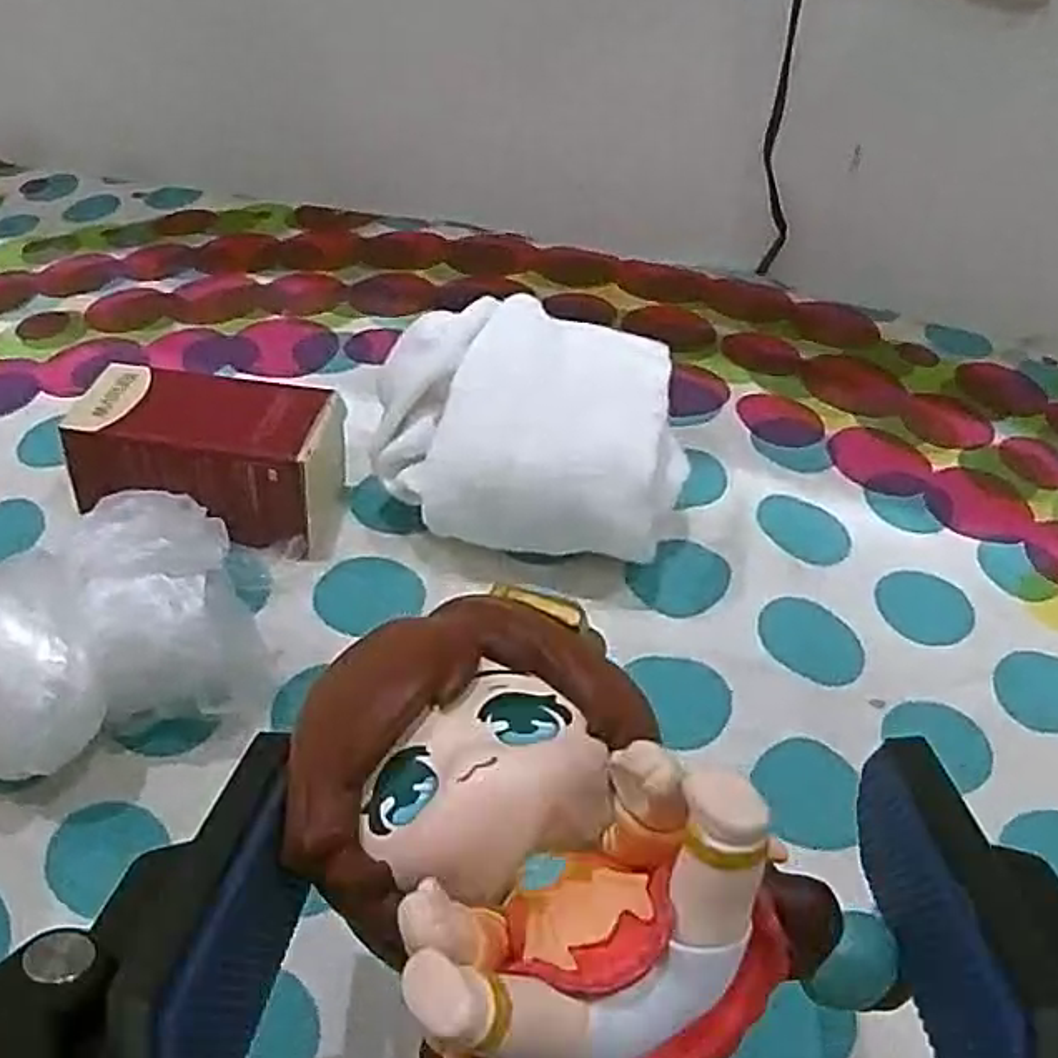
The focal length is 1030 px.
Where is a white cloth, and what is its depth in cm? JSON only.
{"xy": [523, 430], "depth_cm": 20.9}
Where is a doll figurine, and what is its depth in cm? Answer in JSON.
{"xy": [578, 910], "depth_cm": 8.2}
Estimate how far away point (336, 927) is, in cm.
15.5
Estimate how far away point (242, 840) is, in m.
0.092
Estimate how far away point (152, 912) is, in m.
0.080
